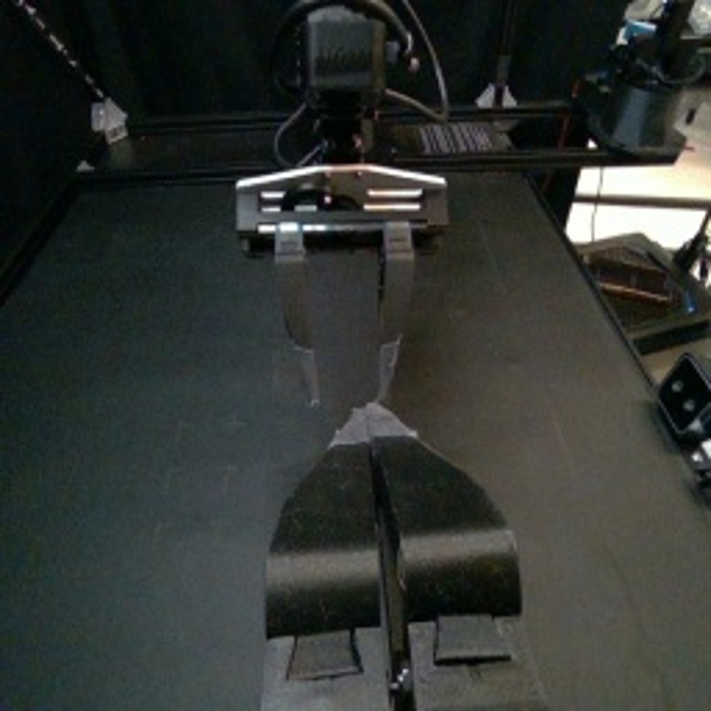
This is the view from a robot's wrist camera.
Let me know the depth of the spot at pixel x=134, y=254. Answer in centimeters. From the lens, the spot at pixel x=134, y=254 is about 57.9 centimeters away.
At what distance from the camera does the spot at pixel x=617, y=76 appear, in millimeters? The z-distance from the camera to the spot at pixel x=617, y=76 is 742 millimeters.
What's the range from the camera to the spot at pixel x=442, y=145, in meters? The z-distance from the camera to the spot at pixel x=442, y=145 is 0.781 meters.
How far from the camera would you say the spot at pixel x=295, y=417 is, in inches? The spot at pixel x=295, y=417 lies at roughly 16.6 inches from the camera.
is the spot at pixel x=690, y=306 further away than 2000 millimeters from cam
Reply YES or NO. NO
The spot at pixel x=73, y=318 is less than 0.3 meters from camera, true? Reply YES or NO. NO
